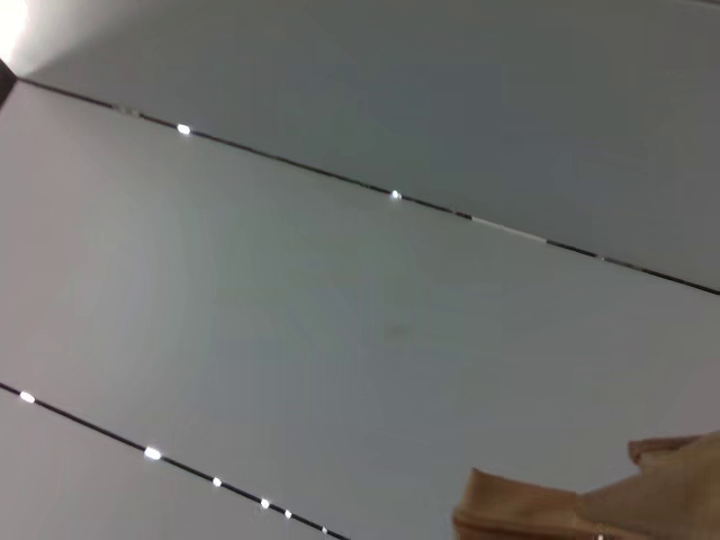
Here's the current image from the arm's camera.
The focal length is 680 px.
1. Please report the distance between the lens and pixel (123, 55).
82.7 cm, roughly.
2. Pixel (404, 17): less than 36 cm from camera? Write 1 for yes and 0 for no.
0
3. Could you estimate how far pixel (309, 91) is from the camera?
Somewhere near 75.8 cm.
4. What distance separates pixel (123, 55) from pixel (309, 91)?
Around 24.8 cm.
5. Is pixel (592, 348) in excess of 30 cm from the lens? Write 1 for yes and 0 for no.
1
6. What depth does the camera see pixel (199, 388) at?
Approximately 82.9 cm.
